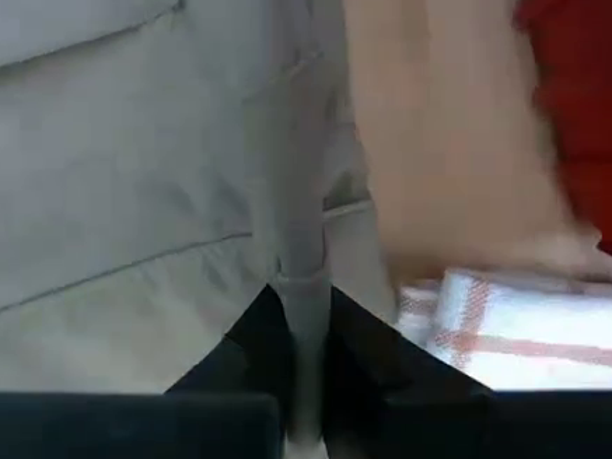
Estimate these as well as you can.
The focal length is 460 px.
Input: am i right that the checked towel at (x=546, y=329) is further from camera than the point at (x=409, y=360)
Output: yes
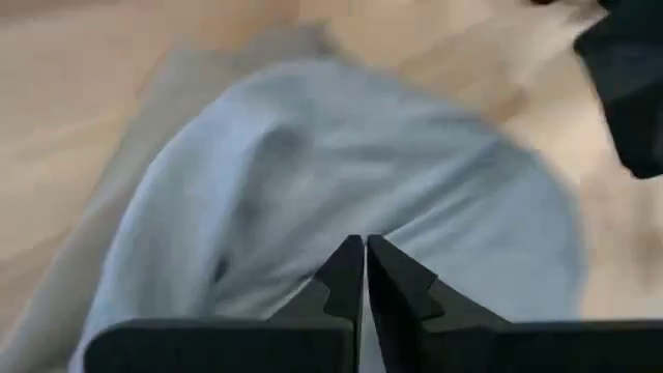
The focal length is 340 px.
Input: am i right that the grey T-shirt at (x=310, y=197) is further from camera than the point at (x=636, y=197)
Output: no
